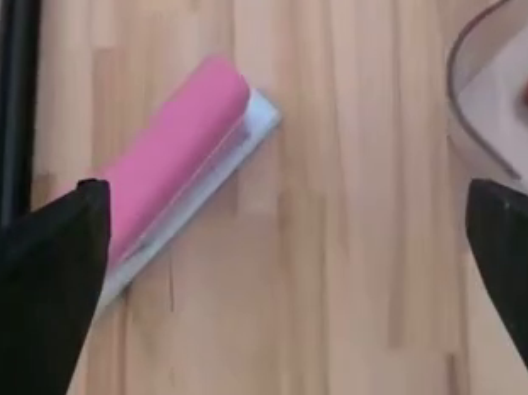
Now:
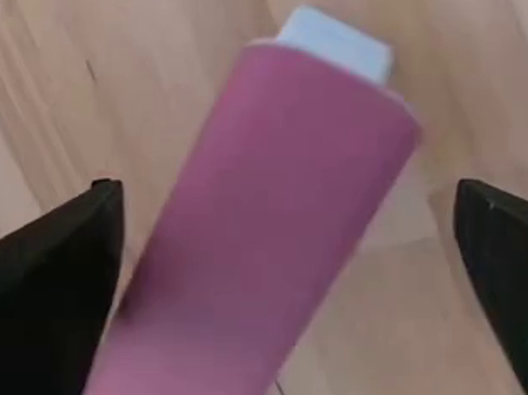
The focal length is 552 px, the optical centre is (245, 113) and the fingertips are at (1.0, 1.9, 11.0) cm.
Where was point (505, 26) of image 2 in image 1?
[330, 105]
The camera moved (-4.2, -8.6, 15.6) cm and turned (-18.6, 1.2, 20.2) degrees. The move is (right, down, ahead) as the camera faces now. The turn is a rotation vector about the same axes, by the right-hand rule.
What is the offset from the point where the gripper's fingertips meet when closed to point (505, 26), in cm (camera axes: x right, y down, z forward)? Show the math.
Same point in image 1: (330, 105)
Lens distortion: small
Without the rotation = (330, 105) rotated by (18.6, -1.2, -20.2) degrees = (282, -107)
Parallax in x = 282 - 505 = -223 px
Pixels from centre = 282 - 245 = 37 px
Depth = (focal length * move right - pixels from centre * move ahead) / parallax = (552 * (-4.2) - 37 * 15.6) / (-223) = (-2318.4 - 577.2) / (-223) = -2895.6 / (-223) = 13.0 cm
Right of the camera = (x - centre x) * depth / focal length = (505 - 245) * 13.0 / 552 = 6.1 cm
Down from the camera = (y - centre y) * depth / focal length = (26 - 113) * 13.0 / 552 = -2.0 cm
Offset = (right, down, depth) - fingertips = (6.1, -2.0, 13.0) - (1.0, 1.9, 11.0) = (5.1, -3.9, 2.0) cm
Between the fingers? no
